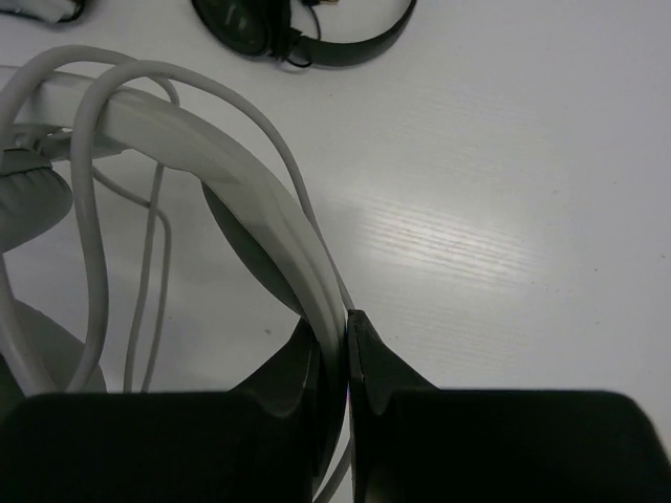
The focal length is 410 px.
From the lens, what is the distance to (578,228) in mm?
332

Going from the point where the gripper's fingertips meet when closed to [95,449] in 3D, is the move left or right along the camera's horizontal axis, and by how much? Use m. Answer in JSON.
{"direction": "left", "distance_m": 0.016}

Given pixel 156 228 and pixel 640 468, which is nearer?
pixel 640 468

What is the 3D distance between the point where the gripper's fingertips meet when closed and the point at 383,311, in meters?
0.193

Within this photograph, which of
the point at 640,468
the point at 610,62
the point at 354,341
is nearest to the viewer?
the point at 640,468

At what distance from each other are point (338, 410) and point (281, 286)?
0.123 ft

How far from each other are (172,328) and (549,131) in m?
0.345

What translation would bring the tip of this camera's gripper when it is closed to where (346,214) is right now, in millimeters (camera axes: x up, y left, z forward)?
(56, -5, 183)

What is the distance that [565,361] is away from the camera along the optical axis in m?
0.339

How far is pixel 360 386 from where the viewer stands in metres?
0.082

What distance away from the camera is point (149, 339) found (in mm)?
339

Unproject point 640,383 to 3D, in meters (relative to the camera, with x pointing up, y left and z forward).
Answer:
(-0.105, -0.248, 0.340)

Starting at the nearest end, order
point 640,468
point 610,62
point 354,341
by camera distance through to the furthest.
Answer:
point 640,468, point 354,341, point 610,62

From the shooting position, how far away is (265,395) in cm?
7.6

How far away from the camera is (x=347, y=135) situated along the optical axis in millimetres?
328

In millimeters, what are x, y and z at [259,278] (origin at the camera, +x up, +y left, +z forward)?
(-6, 23, 113)

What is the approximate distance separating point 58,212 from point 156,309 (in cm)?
23.3

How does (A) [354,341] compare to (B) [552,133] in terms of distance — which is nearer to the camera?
(A) [354,341]

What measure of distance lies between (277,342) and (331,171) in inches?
5.74

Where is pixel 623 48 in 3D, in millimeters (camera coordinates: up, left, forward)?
(165, -221, 322)

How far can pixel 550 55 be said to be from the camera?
32.3 centimetres

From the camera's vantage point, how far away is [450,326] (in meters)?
0.337

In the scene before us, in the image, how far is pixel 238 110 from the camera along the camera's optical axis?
0.327 m

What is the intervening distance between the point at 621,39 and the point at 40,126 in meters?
0.394

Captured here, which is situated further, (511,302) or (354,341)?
(511,302)

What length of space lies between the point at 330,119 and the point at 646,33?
10.14 inches

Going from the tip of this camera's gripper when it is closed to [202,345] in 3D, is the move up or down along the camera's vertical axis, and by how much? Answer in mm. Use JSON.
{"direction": "down", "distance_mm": 51}
